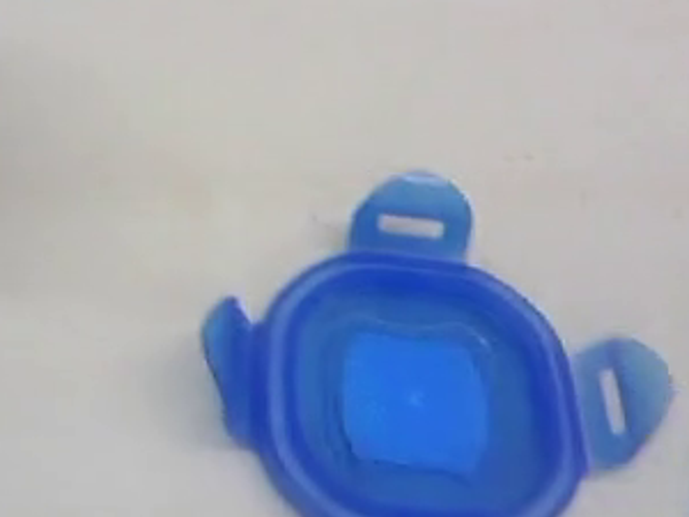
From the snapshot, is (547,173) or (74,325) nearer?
(74,325)

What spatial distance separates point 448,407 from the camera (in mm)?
287

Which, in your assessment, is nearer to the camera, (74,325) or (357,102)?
(74,325)

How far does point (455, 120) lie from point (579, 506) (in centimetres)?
12.6

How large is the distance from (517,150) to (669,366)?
0.080 metres

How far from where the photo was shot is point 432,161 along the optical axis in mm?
340

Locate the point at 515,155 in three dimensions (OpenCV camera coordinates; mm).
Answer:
(52, -32, 349)

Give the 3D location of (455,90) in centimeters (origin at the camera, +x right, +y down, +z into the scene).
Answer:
(3.5, -5.3, 36.1)

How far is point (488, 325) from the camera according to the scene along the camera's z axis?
303mm

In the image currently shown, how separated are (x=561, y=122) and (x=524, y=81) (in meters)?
0.020

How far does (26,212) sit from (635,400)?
6.40 inches

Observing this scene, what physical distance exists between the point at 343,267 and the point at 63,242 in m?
0.074

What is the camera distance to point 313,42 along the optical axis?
36.0 centimetres

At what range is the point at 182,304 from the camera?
290mm

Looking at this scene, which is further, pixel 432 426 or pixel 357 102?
pixel 357 102

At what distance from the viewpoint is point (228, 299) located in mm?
277

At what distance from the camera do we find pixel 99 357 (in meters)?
0.276

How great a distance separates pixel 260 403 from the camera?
271 millimetres

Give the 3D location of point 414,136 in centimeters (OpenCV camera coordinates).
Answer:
(2.1, -3.7, 34.5)

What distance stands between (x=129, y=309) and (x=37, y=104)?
74 millimetres

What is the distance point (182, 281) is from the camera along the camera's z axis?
11.58 inches
